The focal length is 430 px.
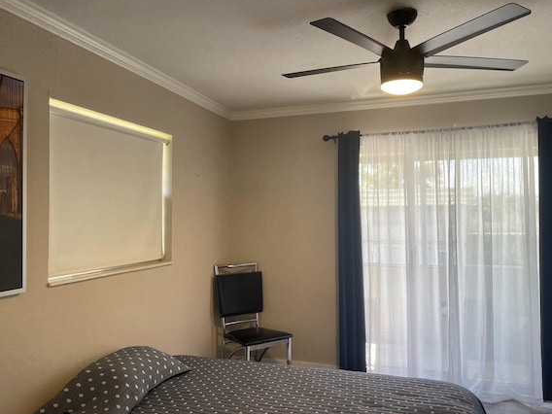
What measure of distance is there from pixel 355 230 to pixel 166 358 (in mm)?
1996

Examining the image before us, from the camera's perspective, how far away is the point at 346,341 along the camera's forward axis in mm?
3941

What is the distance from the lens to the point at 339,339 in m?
3.98

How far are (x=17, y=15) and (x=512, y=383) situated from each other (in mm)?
4219

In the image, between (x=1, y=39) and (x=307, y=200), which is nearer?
(x=1, y=39)

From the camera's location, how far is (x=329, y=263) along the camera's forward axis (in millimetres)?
4093

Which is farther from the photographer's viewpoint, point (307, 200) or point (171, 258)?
point (307, 200)

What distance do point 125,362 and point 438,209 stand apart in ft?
8.92

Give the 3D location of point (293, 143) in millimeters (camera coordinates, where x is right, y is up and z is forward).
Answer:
(164, 620, 4228)

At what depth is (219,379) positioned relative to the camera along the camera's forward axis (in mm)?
2624

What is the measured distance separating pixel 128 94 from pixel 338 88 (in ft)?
5.50

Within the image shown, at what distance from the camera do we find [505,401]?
358 centimetres

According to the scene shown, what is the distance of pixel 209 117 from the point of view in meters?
3.97

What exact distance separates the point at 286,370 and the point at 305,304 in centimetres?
139

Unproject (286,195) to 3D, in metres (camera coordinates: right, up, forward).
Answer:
(0.10, 0.11, 4.24)

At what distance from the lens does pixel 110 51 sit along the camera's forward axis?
8.68 feet

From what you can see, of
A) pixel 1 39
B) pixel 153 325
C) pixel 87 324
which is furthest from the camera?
pixel 153 325

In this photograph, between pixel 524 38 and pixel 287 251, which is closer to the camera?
pixel 524 38

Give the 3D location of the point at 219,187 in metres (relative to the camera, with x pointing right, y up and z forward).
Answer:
(-0.55, 0.19, 4.15)

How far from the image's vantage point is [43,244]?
2229mm

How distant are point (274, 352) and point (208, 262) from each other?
116 centimetres

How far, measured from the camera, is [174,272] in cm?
338

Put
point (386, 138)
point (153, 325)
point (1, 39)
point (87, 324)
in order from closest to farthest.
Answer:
point (1, 39) → point (87, 324) → point (153, 325) → point (386, 138)
